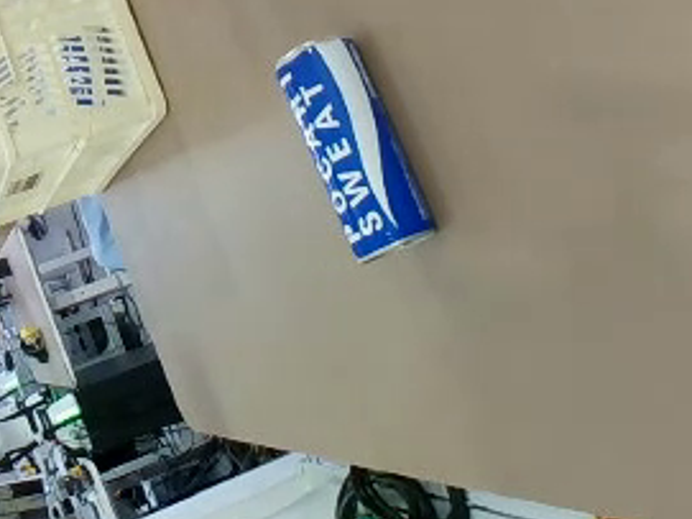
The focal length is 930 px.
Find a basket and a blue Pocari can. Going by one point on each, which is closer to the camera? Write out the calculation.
Basket: pixel (37, 60), depth ≈ 79.5 cm
Blue Pocari can: pixel (384, 216), depth ≈ 51.1 cm
Comparison: 51.1 < 79.5
Answer: blue Pocari can
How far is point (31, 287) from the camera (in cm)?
264.8
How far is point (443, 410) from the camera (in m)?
0.602
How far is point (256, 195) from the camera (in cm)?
74.3
